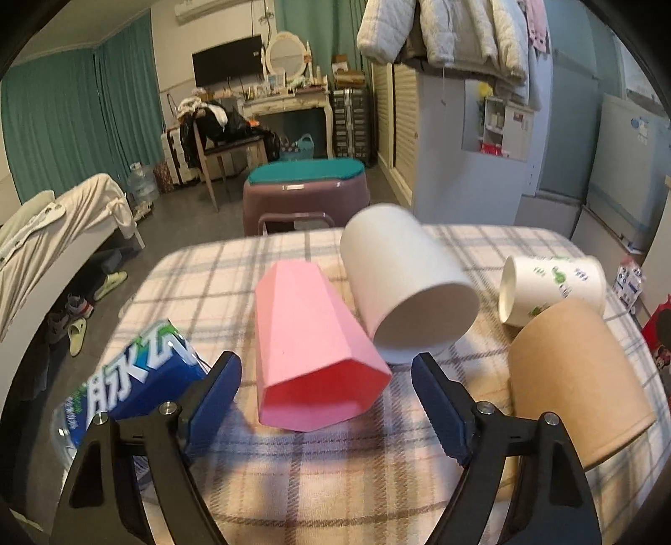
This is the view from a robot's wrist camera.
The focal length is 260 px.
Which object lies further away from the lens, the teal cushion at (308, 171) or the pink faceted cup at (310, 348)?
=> the teal cushion
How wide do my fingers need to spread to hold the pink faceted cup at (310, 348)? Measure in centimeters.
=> around 5.4 centimeters
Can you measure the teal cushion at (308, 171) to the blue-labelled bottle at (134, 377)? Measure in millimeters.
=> around 622 millimeters
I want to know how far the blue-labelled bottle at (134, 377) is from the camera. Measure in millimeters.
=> around 92 millimeters
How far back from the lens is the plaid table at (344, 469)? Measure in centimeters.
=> around 11.4 centimeters
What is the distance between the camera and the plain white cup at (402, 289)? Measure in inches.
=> around 4.8 inches
